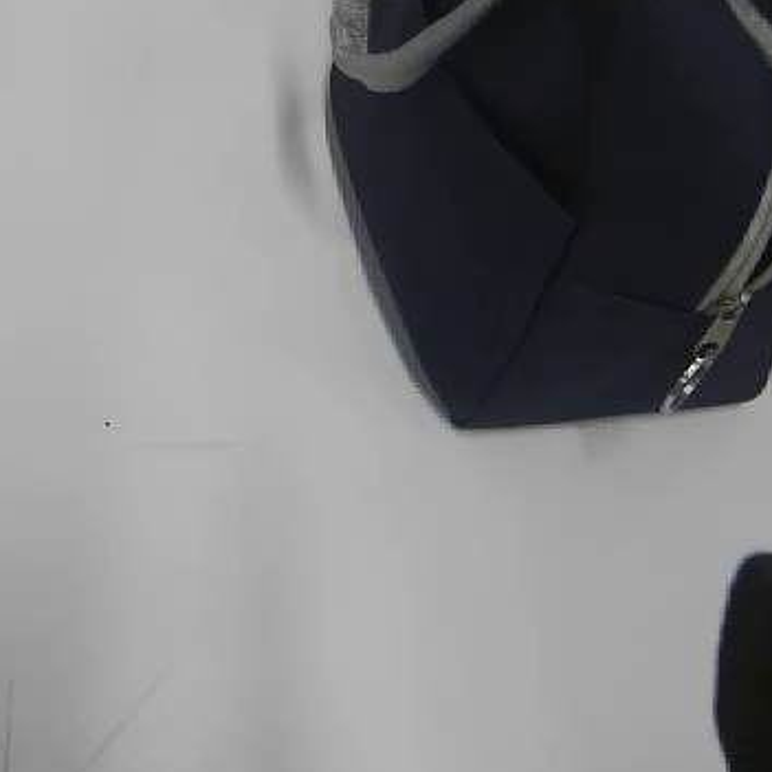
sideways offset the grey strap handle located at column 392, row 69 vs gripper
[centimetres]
1.9 centimetres right.
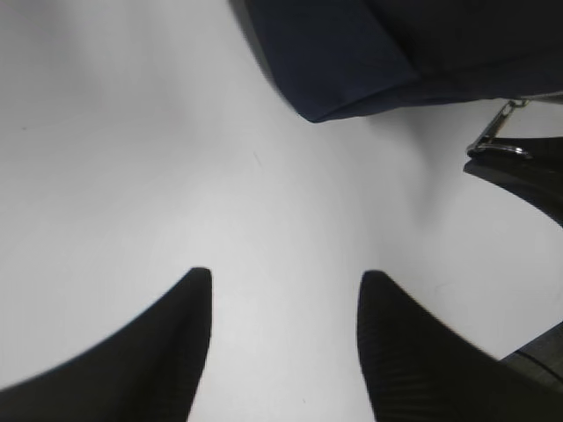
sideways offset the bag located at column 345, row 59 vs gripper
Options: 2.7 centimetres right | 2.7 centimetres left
2.7 centimetres right
